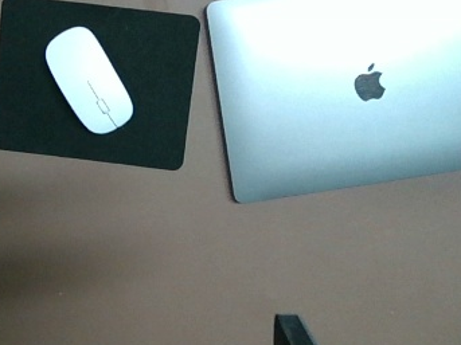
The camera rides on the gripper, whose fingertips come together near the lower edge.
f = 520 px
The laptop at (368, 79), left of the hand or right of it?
Right.

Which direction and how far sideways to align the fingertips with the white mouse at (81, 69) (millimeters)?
Left by 65 millimeters.

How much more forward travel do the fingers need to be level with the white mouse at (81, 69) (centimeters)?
36.4 centimeters.

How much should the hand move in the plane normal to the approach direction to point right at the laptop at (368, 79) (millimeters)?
Right by 226 millimeters; up by 83 millimeters.

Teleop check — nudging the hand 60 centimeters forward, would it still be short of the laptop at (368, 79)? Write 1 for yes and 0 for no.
0

